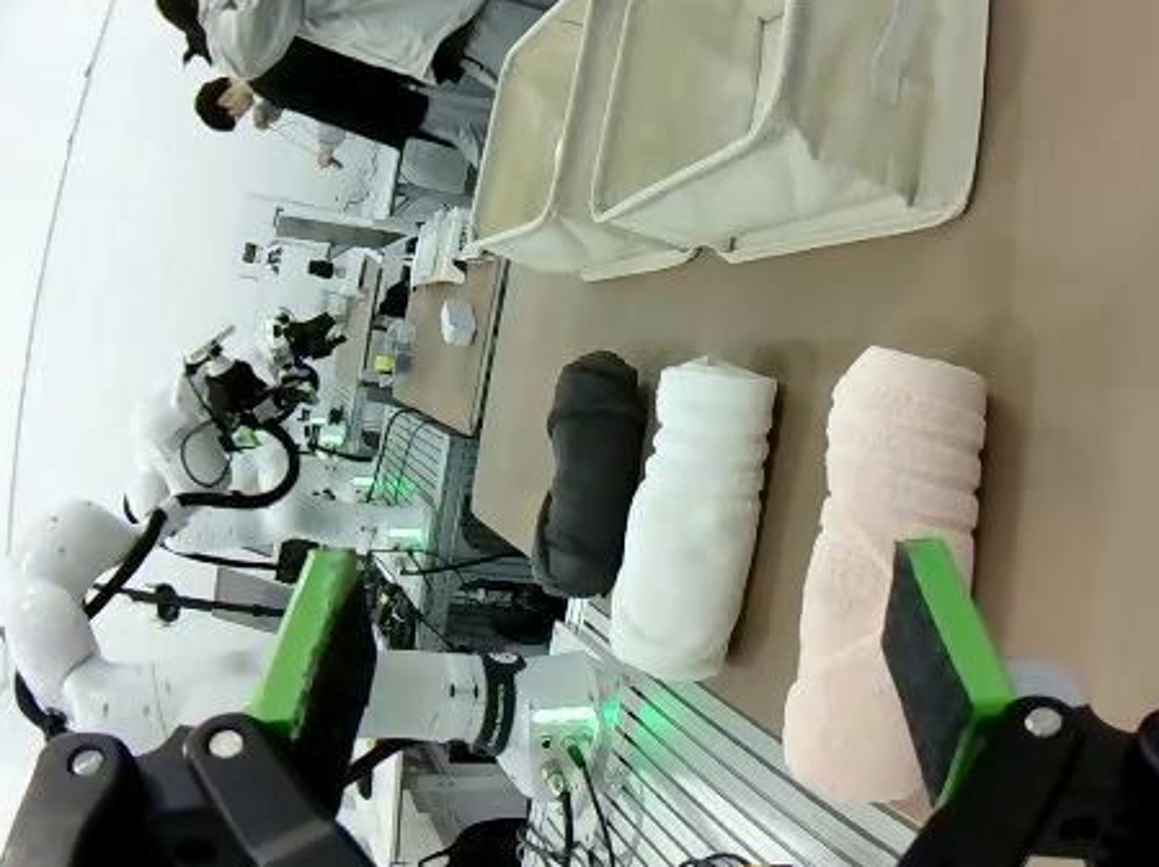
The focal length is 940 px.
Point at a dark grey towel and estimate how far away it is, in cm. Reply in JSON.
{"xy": [597, 421], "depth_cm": 77.9}
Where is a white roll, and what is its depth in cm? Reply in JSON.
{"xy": [693, 517], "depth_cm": 58.6}
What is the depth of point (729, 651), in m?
0.622
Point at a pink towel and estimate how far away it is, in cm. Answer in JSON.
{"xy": [907, 419], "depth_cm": 42.8}
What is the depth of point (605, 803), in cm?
103.4
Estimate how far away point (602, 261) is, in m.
0.881
